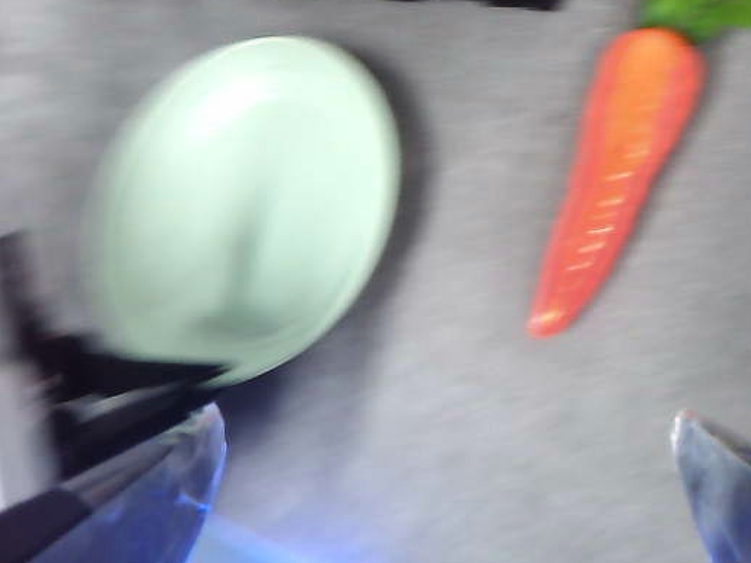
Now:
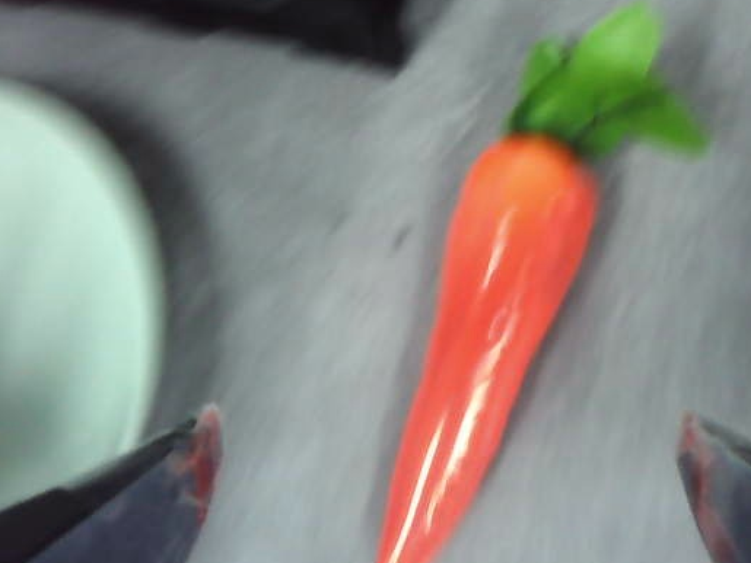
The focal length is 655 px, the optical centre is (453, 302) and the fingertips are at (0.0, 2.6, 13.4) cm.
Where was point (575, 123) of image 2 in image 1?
[685, 15]
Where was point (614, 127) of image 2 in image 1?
[715, 16]
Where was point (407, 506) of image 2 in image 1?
[557, 276]
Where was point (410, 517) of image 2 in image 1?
[559, 282]
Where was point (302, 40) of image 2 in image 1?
out of view
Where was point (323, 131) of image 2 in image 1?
[502, 53]
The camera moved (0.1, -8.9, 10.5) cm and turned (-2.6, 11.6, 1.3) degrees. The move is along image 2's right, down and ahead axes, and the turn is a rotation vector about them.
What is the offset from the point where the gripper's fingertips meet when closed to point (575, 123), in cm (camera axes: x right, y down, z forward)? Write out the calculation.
In image 1: (685, 15)
Lens distortion: small
Without the rotation = (685, 15) rotated by (2.6, -11.6, -1.3) degrees = (541, -10)
Shift in y = -10 - 123 = -133 px
Pixels from centre = -10 - 302 = -312 px
Depth = (focal length * move down - pixels from centre * move ahead) / shift = (655 * (-8.9) - (-312) * 10.5) / (-133) = (-5829.5 - (-3276)) / (-133) = -2553.5 / (-133) = 19.2 cm
Right of the camera = (x - centre x) * depth / focal length = (575 - 453) * 19.2 / 655 = 3.6 cm
Down from the camera = (y - centre y) * depth / focal length = (123 - 302) * 19.2 / 655 = -5.2 cm
From the fingertips = (right, down, depth) - fingertips = (3.6, -5.2, 19.2) - (0.0, 2.6, 13.4) = (3.6, -7.8, 5.8) cm
Would closing now pinch that exact spot? no
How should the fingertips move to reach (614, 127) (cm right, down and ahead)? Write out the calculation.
In image 1: (715, 16)
Lens distortion: small
Without the rotation = (715, 16) rotated by (2.6, -11.6, -1.3) degrees = (568, -7)
Shift in y = -7 - 127 = -134 px
Pixels from centre = -7 - 302 = -309 px
Depth = (focal length * move down - pixels from centre * move ahead) / shift = (655 * (-8.9) - (-309) * 10.5) / (-134) = (-5829.5 - (-3244.5)) / (-134) = -2585 / (-134) = 19.3 cm
Right of the camera = (x - centre x) * depth / focal length = (614 - 453) * 19.3 / 655 = 4.7 cm
Down from the camera = (y - centre y) * depth / focal length = (127 - 302) * 19.3 / 655 = -5.2 cm
From the fingertips = (right, down, depth) - fingertips = (4.7, -5.2, 19.3) - (0.0, 2.6, 13.4) = (4.7, -7.8, 5.9) cm
Would closing now pinch that exact spot? no
